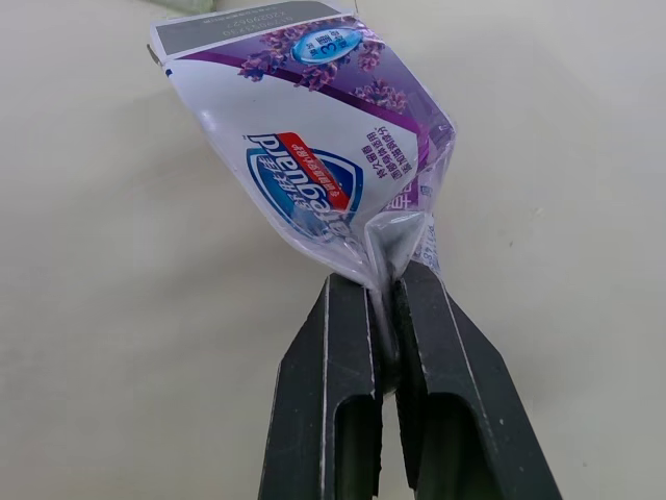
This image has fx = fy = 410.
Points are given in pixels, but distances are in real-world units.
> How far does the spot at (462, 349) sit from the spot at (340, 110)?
86mm
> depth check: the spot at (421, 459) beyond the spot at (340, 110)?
no
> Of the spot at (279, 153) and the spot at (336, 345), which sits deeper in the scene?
the spot at (279, 153)
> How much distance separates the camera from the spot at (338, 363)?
62mm
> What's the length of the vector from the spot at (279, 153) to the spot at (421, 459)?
85mm
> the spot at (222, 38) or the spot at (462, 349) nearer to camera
the spot at (462, 349)
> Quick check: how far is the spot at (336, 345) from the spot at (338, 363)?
3mm
